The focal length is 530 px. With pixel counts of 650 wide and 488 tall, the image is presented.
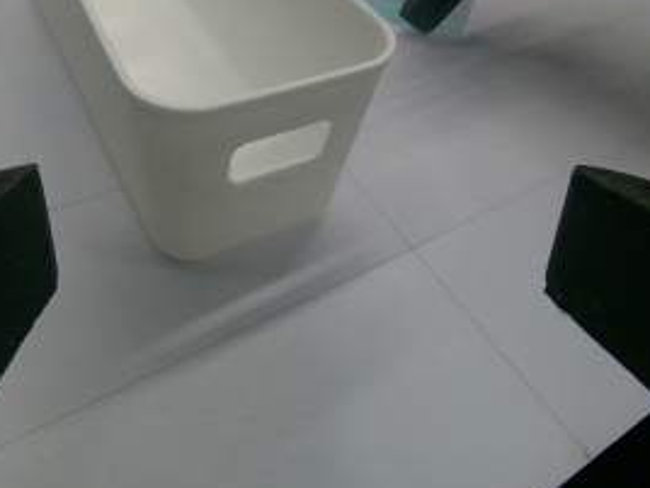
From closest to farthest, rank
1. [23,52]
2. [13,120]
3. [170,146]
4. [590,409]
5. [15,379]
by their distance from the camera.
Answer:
[170,146] < [15,379] < [590,409] < [13,120] < [23,52]

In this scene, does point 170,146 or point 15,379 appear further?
point 15,379

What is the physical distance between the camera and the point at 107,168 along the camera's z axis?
0.813 ft

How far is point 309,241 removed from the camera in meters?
0.246

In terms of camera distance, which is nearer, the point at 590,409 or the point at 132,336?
the point at 132,336

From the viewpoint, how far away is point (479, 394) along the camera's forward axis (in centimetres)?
21.8

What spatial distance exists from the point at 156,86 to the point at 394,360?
7.66 inches

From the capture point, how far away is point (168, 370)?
0.647 ft

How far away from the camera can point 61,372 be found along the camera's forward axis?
188 mm

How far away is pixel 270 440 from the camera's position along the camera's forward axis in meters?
0.190

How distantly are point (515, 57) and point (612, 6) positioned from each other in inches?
5.19

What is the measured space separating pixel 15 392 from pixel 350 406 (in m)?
0.124

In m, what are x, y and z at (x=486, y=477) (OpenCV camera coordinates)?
(0.058, 0.084, 0.199)

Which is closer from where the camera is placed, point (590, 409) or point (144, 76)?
point (590, 409)

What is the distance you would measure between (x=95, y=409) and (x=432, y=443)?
0.125 m

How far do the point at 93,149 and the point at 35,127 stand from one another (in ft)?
0.113

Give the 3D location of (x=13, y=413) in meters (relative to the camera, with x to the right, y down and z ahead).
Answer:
(-0.111, 0.060, 0.176)

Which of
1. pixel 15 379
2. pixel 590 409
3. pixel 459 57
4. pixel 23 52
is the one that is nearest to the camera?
pixel 15 379

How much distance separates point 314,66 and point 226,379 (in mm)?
138

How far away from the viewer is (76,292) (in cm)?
20.8

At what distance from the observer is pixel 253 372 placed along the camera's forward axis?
20.4 cm

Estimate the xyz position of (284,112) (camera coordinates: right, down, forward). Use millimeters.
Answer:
(-13, -42, 169)

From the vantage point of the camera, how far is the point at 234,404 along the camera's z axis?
0.641 feet
